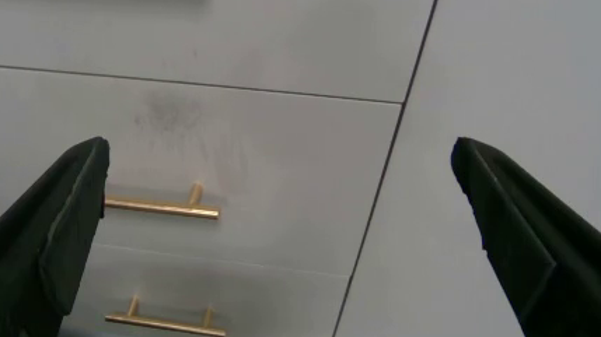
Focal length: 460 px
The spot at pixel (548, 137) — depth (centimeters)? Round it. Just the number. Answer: 35
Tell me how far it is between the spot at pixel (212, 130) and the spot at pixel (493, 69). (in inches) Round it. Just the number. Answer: 8
